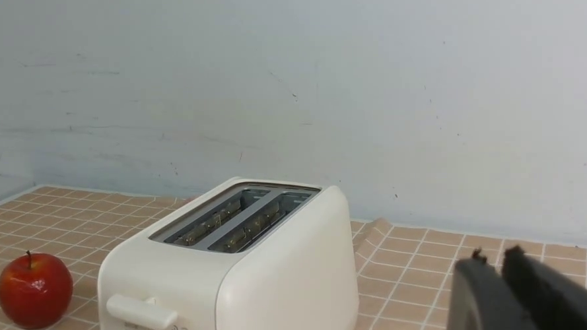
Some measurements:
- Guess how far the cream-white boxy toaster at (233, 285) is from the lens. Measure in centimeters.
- 40.2 centimeters
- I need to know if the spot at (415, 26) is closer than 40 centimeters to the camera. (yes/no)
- no
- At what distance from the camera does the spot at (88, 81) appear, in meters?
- 0.936 meters
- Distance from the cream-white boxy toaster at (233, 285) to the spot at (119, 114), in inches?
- 23.7 inches
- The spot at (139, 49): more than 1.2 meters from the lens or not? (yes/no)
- no
